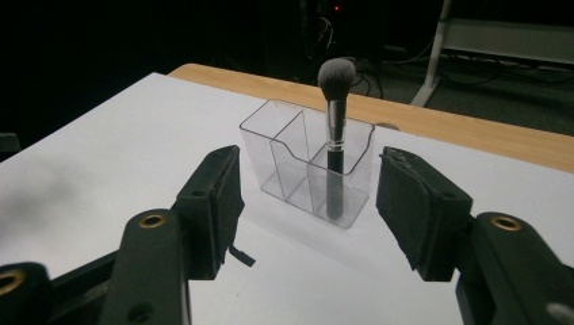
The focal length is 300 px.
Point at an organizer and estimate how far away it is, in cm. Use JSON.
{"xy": [283, 130], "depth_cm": 30.5}
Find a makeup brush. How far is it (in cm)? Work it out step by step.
Position in the image: (336, 77)
Opposite edges: (326, 189), (338, 58)
Apparent size = sqrt((338 - 326)^2 + (189 - 58)^2) = 132 px
Actual size ≈ 12.1 cm
Distance from the camera = focal length * actual size / apparent size = 300 * 12.1 / 132 = 27.5 cm
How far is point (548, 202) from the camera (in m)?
0.306
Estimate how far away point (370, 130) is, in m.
0.283
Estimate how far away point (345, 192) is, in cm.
27.3
